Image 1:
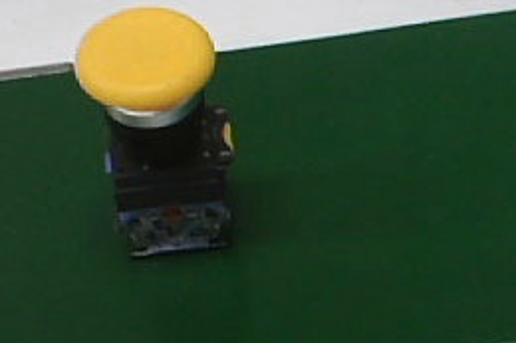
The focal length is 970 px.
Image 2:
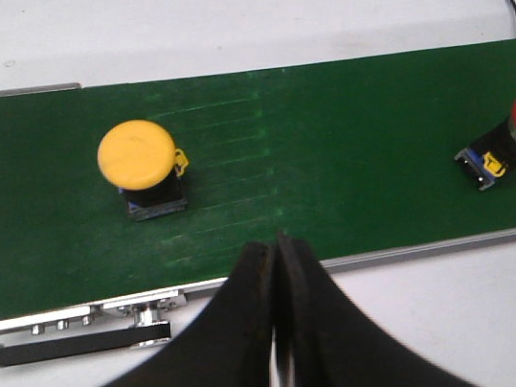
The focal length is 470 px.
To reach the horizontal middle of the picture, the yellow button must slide right.
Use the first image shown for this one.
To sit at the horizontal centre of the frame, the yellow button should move right.
